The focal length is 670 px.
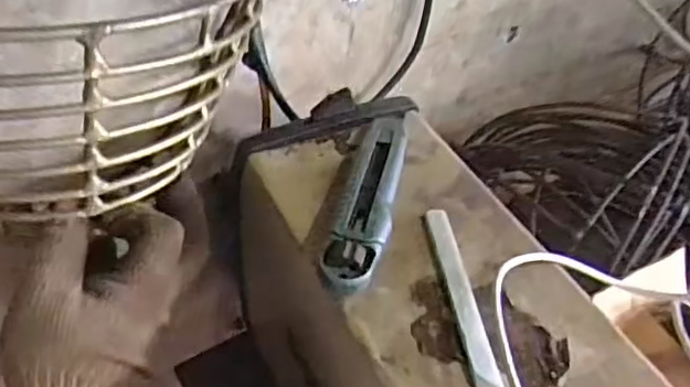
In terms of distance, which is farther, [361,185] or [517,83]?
[517,83]

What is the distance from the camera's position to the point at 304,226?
39.5cm

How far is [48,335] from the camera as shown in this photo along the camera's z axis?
1.095 feet

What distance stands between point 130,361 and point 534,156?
420mm

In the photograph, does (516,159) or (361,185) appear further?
(516,159)

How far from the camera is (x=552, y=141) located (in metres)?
0.62

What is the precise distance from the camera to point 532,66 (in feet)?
2.28

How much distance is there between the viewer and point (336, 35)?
527mm

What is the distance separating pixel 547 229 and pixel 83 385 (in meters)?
0.41

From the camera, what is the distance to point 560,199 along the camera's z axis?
59.6cm

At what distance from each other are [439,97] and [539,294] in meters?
0.31

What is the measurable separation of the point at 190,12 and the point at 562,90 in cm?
54.3

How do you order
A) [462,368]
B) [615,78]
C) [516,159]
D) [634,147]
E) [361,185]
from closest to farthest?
[462,368] < [361,185] < [634,147] < [516,159] < [615,78]

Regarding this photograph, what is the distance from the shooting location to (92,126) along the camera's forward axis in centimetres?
31.9

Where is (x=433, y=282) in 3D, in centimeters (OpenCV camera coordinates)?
(4.8, 4.9, 36.8)

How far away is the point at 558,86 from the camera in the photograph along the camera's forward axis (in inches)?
29.25

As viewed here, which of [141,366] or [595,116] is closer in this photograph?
[141,366]

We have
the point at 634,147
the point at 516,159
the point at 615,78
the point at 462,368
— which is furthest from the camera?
the point at 615,78

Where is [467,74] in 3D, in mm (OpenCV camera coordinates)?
(114, -111, 635)

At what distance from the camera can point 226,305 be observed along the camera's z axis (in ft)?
2.14

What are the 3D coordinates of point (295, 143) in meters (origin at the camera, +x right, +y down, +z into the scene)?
(-0.033, -0.033, 0.447)

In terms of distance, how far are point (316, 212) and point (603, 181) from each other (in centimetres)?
28.1

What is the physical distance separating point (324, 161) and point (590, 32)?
0.40m
